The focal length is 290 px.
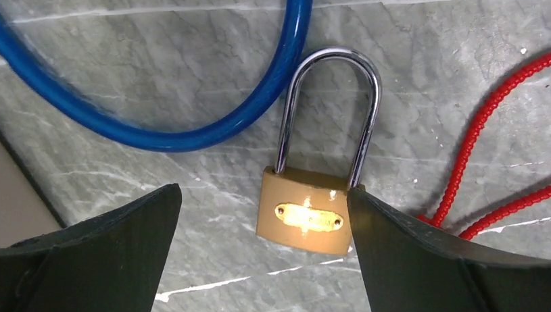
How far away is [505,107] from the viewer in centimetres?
13.8

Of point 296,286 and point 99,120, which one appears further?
point 296,286

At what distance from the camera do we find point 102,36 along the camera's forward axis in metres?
0.16

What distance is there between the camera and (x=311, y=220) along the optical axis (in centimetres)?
16.4

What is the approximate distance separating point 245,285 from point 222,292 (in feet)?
0.08

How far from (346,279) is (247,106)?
0.439 feet

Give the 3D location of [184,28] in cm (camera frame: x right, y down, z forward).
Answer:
(-4.8, -6.7, 15.3)

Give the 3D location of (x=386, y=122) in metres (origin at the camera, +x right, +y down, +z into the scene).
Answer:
(0.058, -0.017, 0.152)

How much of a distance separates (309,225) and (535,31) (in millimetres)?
138

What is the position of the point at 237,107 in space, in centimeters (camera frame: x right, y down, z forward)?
(-2.0, -2.6, 15.8)

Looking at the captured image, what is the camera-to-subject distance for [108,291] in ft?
0.28

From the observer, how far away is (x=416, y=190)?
0.16 metres

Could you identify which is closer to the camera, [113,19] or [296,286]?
[113,19]

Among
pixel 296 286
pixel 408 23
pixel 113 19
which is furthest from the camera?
pixel 296 286

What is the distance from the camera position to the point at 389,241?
0.10 meters

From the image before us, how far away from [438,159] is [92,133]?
0.21 meters

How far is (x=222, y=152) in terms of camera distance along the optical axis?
6.98 inches

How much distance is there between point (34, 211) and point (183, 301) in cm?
13.0

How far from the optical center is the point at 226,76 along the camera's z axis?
0.16m

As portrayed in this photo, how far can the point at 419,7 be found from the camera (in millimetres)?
130

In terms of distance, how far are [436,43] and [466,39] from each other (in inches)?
0.48

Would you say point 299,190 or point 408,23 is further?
point 299,190

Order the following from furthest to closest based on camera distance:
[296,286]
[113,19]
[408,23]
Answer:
[296,286]
[113,19]
[408,23]
